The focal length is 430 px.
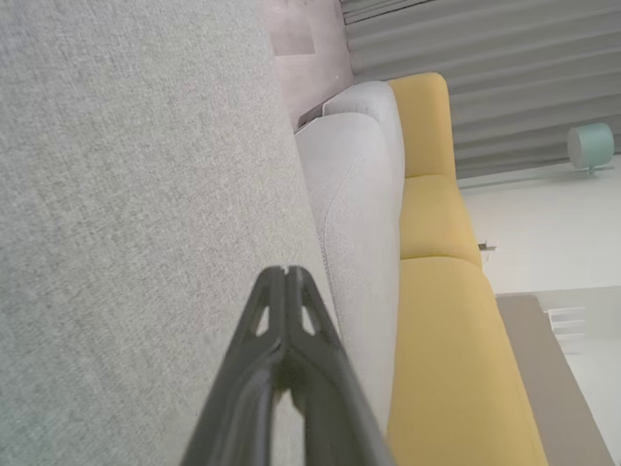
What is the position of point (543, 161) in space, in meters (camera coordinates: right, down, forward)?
(1.790, -0.549, 3.407)

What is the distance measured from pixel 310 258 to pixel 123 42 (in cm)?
24.6

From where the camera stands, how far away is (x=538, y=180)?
10.534ft

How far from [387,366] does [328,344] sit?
0.887 metres

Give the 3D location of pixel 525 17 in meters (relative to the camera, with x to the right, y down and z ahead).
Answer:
(1.493, -1.501, 3.066)

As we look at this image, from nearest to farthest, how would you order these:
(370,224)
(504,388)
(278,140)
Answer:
(278,140) < (370,224) < (504,388)

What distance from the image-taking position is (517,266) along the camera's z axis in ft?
6.988

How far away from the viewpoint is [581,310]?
73.83 inches

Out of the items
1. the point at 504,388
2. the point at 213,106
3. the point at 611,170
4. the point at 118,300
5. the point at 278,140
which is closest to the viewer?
the point at 118,300

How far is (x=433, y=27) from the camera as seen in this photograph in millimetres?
3194

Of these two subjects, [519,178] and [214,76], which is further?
[519,178]

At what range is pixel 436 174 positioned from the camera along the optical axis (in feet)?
8.953

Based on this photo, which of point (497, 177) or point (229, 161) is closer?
point (229, 161)

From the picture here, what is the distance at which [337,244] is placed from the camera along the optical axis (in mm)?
656

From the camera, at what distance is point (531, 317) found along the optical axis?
5.740 ft

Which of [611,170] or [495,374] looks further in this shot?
[611,170]

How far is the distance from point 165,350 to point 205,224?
6.7 cm

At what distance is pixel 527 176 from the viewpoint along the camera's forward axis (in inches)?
131.08

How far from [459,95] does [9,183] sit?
11.754 feet

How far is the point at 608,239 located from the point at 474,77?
1617 mm

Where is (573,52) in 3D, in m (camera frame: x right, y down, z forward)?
(1.835, -1.260, 3.095)

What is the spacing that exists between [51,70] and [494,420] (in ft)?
3.500

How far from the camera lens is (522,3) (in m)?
3.038
